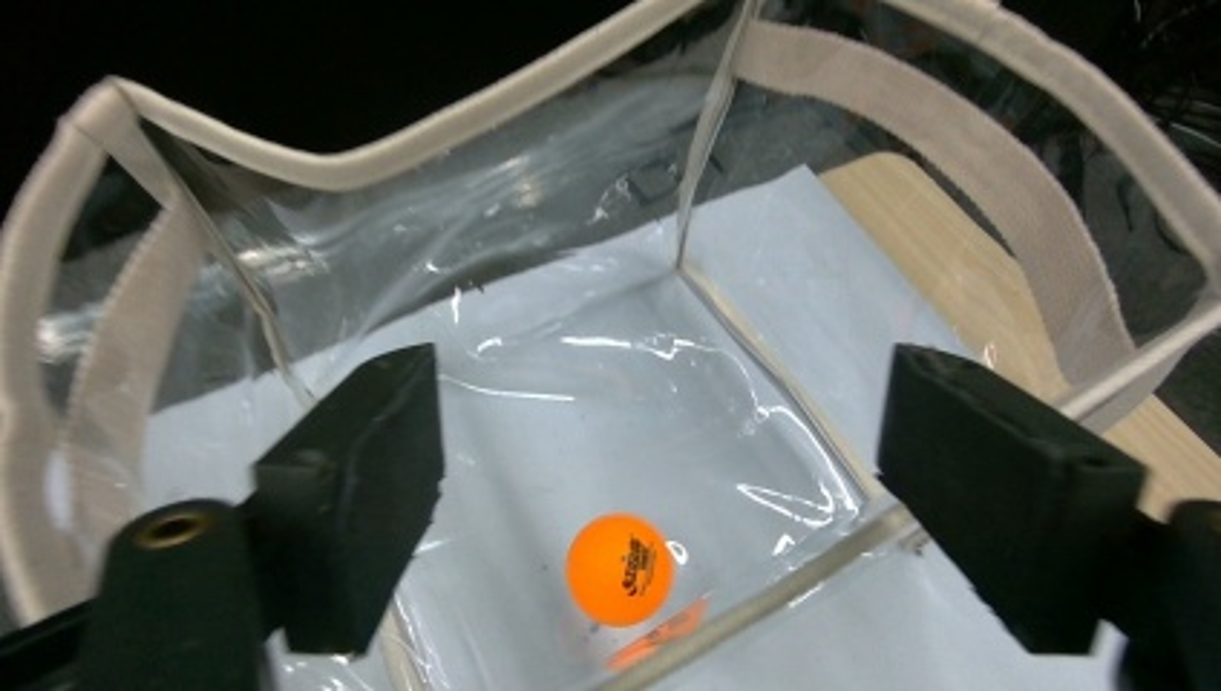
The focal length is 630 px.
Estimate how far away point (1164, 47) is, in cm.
134.7
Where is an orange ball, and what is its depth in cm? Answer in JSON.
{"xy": [620, 565], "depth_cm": 30.2}
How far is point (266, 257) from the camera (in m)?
0.232
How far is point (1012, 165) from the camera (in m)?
0.216
